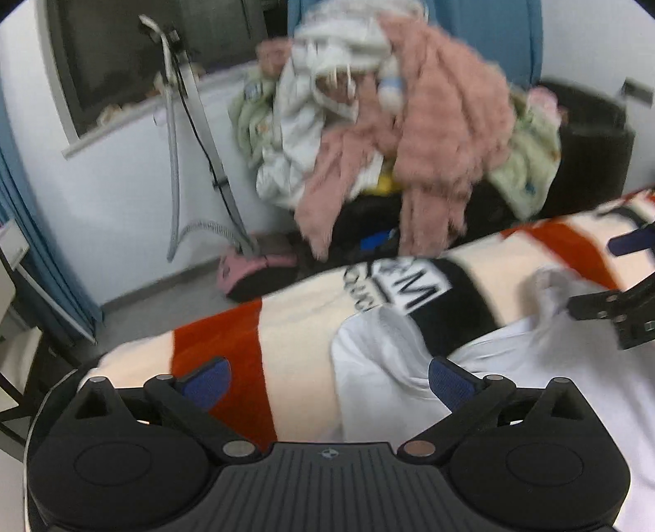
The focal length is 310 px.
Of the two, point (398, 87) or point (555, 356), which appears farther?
point (398, 87)

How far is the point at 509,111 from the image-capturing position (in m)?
0.682

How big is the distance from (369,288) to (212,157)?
0.782 meters

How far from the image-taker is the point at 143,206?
1.096 metres

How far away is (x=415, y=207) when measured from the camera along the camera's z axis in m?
0.737

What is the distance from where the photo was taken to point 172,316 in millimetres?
1154

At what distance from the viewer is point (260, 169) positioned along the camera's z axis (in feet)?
3.013

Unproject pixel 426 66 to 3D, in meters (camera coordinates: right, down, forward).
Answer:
(0.230, -0.475, 0.593)

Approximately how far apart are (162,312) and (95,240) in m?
0.460

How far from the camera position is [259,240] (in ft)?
3.869

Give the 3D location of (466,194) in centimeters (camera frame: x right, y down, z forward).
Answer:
(32.6, -17.3, 66.6)

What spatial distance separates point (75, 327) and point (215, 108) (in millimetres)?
1126

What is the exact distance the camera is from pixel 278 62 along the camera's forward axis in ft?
2.356

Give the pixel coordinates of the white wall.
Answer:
(121, 196)

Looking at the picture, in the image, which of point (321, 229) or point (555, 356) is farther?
point (321, 229)

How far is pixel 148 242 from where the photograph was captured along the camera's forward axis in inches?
46.44

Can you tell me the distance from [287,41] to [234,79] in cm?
32.1

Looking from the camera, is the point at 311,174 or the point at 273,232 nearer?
the point at 311,174
